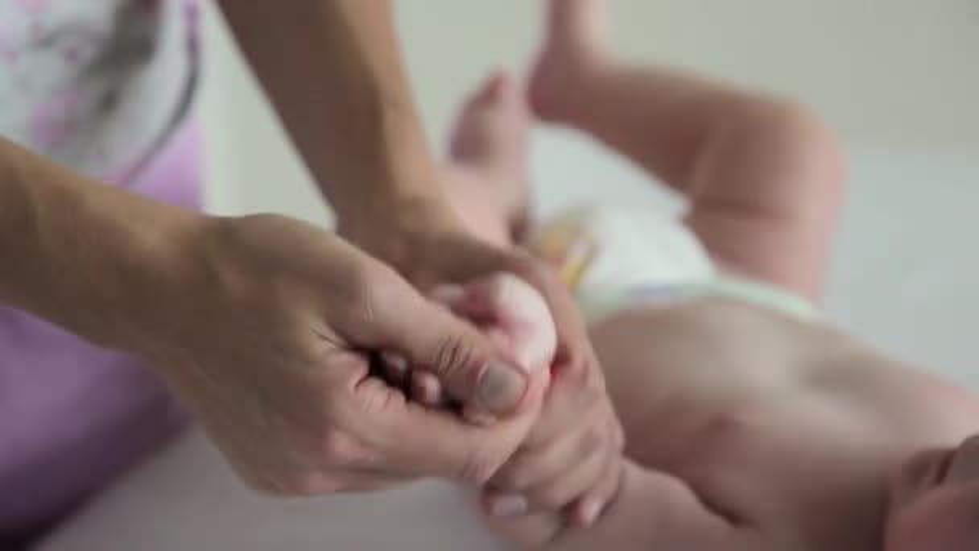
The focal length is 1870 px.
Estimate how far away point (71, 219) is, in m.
0.55
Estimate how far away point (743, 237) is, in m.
1.01
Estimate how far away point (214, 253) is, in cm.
55.6
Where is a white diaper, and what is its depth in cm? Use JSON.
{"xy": [641, 261], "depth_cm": 97.1}
